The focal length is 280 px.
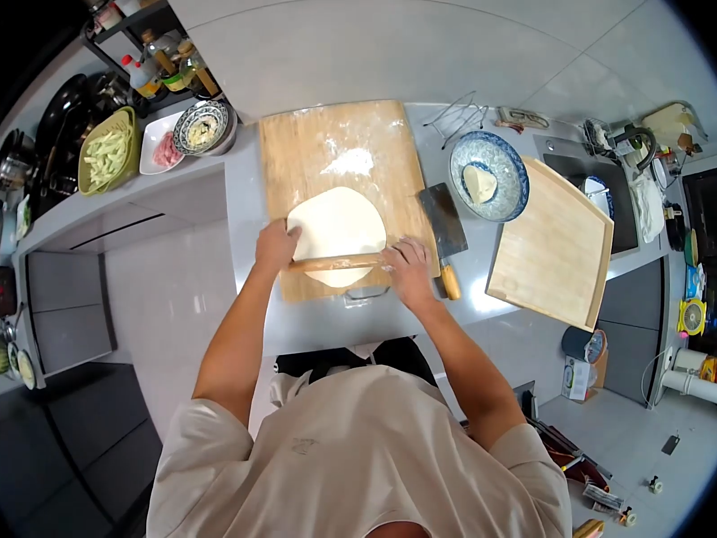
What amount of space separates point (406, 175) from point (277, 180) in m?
0.294

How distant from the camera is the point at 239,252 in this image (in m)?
0.594

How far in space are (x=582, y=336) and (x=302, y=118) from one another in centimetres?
190.4

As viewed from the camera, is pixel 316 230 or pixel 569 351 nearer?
pixel 316 230

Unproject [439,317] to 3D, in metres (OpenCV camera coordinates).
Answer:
(0.156, 0.092, 0.505)

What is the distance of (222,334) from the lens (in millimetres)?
373

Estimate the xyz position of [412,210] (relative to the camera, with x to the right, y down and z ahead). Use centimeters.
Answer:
(12.2, -13.2, 60.7)

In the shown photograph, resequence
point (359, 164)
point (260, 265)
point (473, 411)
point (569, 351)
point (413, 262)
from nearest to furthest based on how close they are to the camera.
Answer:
point (473, 411)
point (260, 265)
point (413, 262)
point (359, 164)
point (569, 351)

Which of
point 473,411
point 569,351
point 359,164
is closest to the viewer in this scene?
point 473,411

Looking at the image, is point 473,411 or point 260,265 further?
point 260,265

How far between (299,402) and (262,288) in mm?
198

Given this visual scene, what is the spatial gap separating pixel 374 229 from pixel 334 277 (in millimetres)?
138

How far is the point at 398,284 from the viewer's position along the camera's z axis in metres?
0.549

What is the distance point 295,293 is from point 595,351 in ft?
6.259

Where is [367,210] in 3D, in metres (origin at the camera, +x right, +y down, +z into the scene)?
(0.020, -0.130, 0.601)

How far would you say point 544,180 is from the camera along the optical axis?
2.023ft

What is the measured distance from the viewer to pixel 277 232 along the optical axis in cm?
51.3

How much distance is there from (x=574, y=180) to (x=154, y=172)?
1.439 meters

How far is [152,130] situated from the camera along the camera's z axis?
0.518m

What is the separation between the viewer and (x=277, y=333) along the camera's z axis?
1.963 feet

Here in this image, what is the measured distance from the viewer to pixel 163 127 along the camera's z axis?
53.5 centimetres

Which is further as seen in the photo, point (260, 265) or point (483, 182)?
point (483, 182)

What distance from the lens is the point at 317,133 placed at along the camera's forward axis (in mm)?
590
